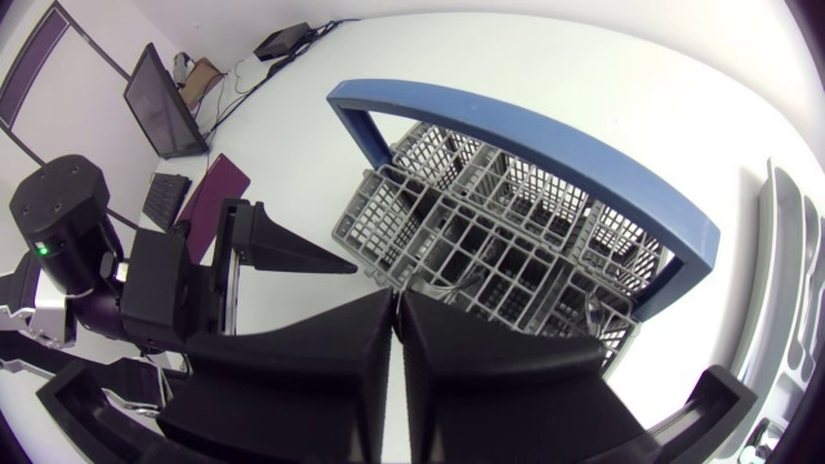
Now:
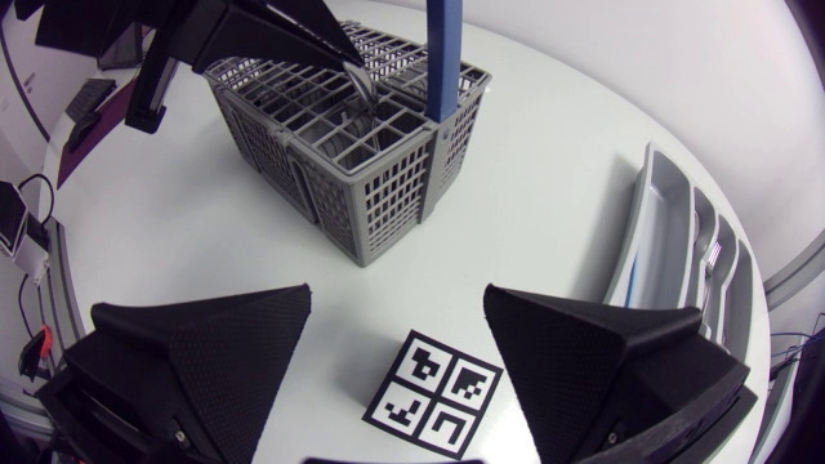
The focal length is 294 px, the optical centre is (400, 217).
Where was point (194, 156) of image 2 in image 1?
[337, 281]
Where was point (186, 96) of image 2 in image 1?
[285, 194]
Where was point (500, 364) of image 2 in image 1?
[662, 425]
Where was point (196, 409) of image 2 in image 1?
on the gripper
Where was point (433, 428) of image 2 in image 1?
out of view
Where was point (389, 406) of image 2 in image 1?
out of view
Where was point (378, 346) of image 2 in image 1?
hidden
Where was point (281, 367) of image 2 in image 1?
on the gripper
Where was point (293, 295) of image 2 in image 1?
on the gripper
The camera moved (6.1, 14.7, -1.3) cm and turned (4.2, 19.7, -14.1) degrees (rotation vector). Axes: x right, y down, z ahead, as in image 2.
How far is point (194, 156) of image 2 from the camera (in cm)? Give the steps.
In image 1: (337, 281)
Lens distortion: too large to triangulate
Depth ≈ 30.8 cm
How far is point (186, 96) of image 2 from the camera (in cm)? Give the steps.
In image 1: (285, 194)
Lens distortion: too large to triangulate
Depth ≈ 39.2 cm
